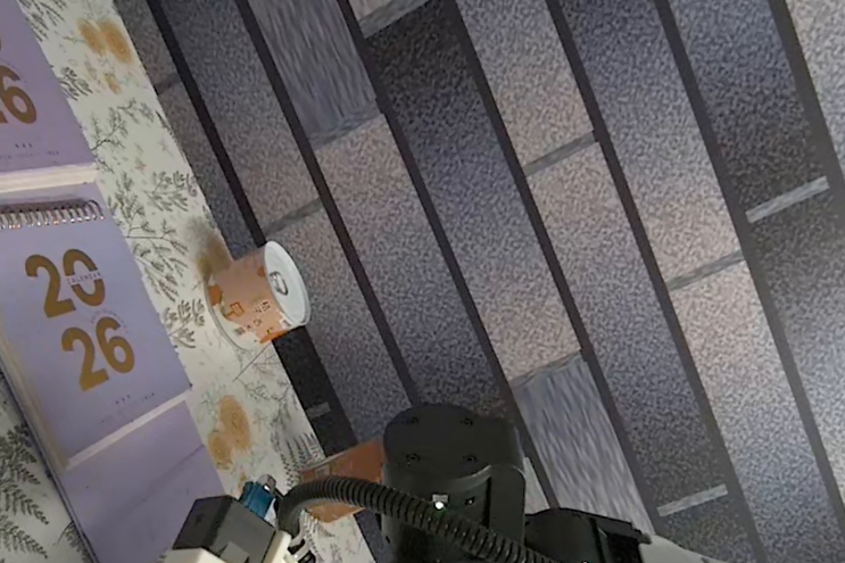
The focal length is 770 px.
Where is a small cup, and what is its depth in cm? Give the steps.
Pixel: (265, 296)
Edges: (239, 259), (281, 334)
Span in the image = sqrt((281 - 239)**2 + (334 - 259)**2) = 86 px
Actual span ~ 7.1 cm
Depth = focal length * actual span / span in the image = 770 * 7.1 / 86 = 63.6 cm
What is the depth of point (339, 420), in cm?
84.5
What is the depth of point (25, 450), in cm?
42.2
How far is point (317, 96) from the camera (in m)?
0.766
